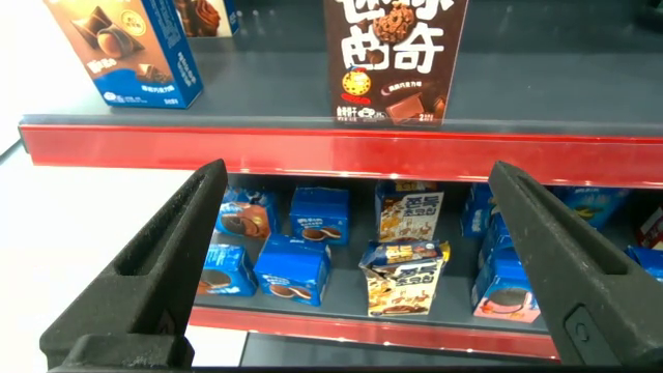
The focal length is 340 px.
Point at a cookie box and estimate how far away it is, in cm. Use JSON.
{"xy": [293, 265], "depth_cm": 54.3}
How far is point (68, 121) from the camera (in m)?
0.310
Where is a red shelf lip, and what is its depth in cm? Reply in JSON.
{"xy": [604, 161], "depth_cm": 26.3}
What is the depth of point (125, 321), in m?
0.068
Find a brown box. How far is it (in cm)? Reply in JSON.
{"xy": [392, 37], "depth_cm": 22.6}
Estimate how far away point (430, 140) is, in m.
0.270
